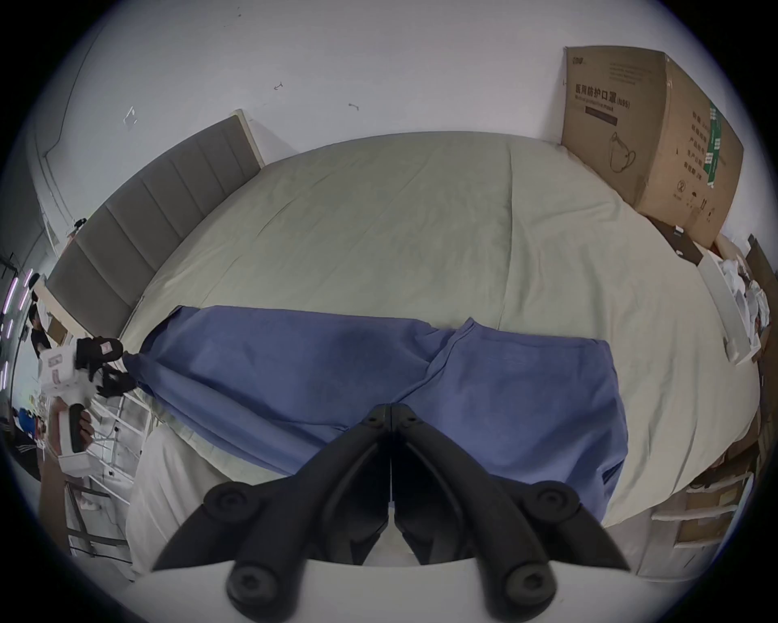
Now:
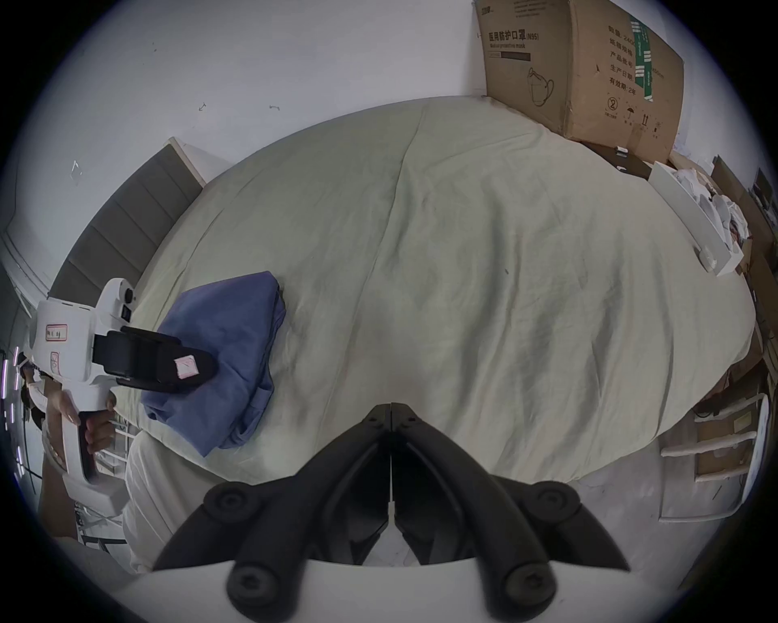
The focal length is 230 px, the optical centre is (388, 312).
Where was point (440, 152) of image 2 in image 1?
[540, 207]
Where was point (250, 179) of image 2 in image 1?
[325, 175]
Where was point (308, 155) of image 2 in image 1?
[395, 168]
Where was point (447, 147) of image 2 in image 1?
[545, 202]
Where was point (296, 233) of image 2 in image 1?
[403, 258]
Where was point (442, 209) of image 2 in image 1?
[553, 275]
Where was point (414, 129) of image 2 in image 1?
[507, 171]
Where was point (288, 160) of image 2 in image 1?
[370, 166]
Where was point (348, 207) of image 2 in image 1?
[460, 245]
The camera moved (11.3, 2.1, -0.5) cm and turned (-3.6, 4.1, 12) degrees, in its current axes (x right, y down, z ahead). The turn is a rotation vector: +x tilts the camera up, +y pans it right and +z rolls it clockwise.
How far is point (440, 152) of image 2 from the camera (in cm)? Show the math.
In image 1: (540, 207)
Lens distortion: too large to triangulate
Depth ~ 34.3 cm
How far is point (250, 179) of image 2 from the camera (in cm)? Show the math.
In image 1: (325, 175)
Lens distortion: too large to triangulate
Depth ~ 53.8 cm
